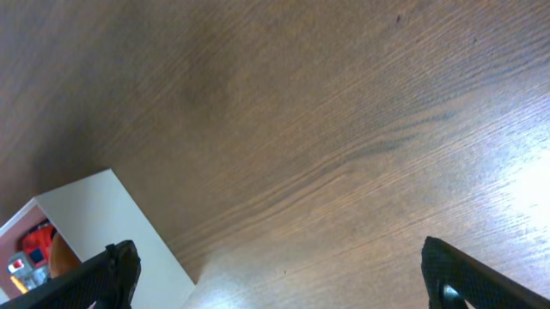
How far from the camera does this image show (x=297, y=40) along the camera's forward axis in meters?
0.253

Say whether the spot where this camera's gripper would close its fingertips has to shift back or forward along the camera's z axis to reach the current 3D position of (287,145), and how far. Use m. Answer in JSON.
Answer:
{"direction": "forward", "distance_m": 0.186}

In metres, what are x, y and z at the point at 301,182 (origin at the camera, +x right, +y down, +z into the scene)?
(0.029, 0.030, 0.287)

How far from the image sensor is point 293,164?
284 millimetres

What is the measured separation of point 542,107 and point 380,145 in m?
0.121

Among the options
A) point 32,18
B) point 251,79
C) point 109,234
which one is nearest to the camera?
point 251,79

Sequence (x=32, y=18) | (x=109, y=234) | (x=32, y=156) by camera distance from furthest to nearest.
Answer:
(x=32, y=156), (x=32, y=18), (x=109, y=234)

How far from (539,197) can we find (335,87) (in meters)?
0.192

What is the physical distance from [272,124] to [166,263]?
0.226 metres

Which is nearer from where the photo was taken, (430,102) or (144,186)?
(430,102)

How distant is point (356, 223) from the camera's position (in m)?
0.281

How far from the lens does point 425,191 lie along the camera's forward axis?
25.4 cm

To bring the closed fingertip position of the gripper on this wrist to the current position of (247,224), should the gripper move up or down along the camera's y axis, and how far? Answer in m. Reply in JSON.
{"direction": "down", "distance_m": 0.046}

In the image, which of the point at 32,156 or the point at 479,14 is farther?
the point at 32,156

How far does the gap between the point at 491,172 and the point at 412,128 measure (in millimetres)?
76

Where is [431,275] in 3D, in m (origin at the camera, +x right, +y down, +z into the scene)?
(0.048, 0.037, 0.084)

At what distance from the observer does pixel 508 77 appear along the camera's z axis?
216mm

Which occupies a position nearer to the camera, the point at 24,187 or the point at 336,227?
the point at 336,227

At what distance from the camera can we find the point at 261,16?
257 mm

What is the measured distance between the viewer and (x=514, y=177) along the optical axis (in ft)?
0.760

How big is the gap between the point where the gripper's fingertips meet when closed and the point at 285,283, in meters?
0.258

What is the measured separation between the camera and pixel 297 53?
10.09 inches

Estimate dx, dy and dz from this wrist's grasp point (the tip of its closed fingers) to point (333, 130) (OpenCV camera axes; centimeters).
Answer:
(5.8, -5.7, 16.9)

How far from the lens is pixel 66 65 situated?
1.102 ft

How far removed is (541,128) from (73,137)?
495mm

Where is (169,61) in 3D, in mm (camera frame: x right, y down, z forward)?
(-109, -98, 295)

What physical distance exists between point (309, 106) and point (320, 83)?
23 mm
